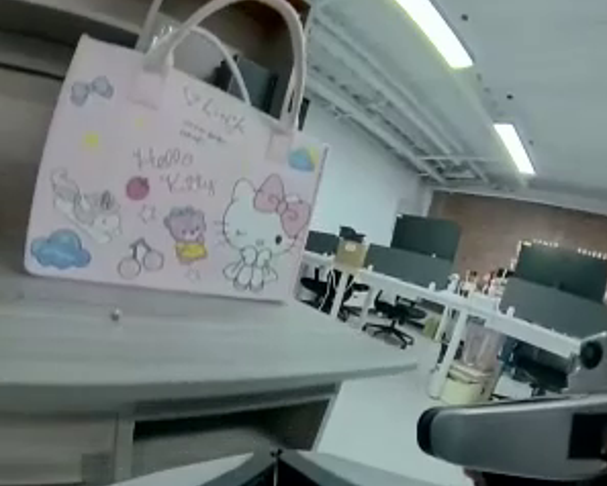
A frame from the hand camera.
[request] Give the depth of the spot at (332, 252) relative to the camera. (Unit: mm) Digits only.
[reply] 3396
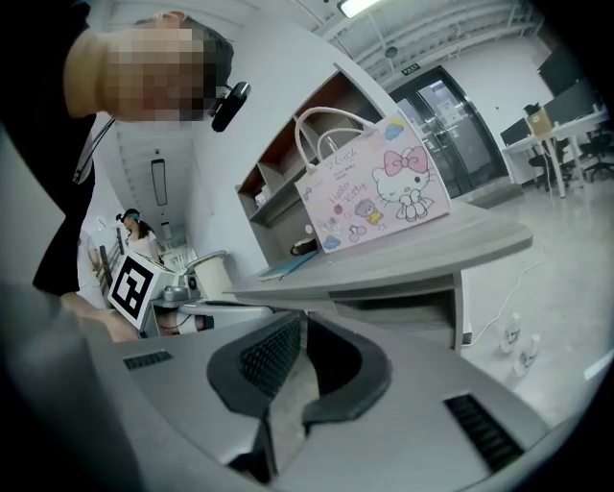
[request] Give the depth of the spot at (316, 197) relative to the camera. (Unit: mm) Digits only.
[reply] 409
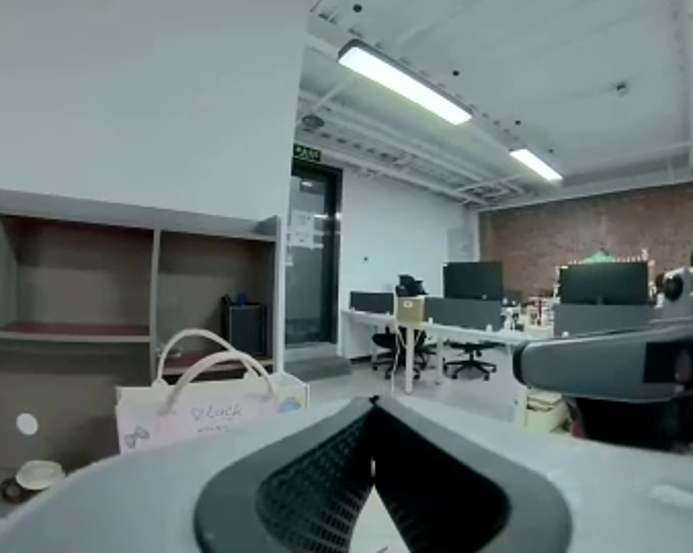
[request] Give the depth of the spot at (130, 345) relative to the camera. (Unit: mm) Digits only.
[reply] 625
